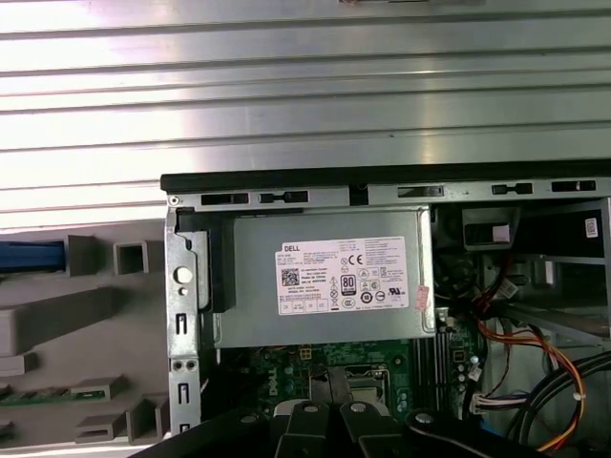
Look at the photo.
* **depth of the surface at (122, 110):** 382 millimetres
* **viewer distance to the surface at (279, 332):** 221 millimetres
* **the surface at (491, 357)/the surface at (389, 331) farther from lens:** the surface at (491, 357)
